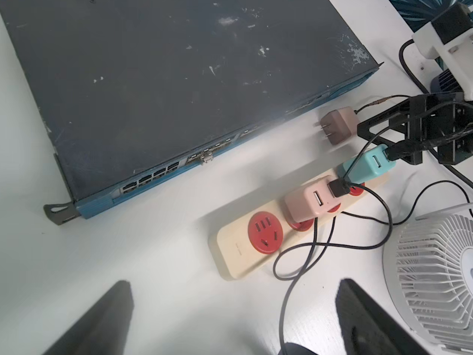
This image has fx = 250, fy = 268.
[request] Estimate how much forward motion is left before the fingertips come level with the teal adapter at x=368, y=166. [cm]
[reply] roughly 16.3 centimetres
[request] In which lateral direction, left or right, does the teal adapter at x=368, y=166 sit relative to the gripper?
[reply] right
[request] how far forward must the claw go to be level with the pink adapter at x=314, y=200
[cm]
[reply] roughly 13.3 centimetres
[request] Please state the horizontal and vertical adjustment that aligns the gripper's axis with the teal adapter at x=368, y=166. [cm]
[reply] right: 14.1 centimetres, down: 4.7 centimetres
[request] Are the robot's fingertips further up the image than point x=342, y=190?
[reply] no
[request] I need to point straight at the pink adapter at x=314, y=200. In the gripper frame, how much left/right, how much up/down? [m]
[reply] right: 0.078 metres, down: 0.065 metres
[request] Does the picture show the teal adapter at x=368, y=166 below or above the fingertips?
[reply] above
